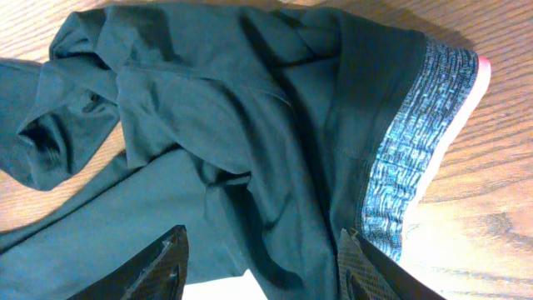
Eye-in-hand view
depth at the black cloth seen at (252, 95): 20 centimeters
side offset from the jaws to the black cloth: left 1 centimeter
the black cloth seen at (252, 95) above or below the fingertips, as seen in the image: above
